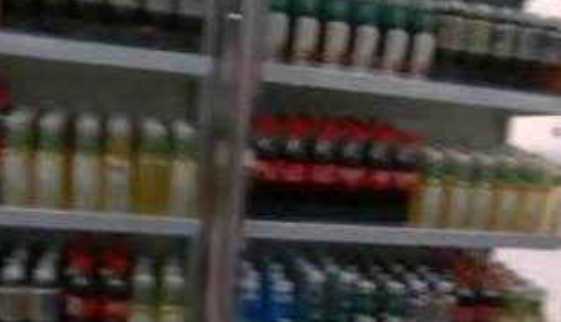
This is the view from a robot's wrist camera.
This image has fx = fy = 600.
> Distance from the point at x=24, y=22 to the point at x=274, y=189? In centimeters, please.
66.4
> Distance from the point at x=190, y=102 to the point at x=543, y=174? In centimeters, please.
95.7
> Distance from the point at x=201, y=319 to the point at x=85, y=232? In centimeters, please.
38.8
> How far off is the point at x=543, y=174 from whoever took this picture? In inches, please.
63.1
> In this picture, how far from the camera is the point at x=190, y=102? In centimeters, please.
166.6
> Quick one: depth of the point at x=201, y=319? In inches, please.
53.8
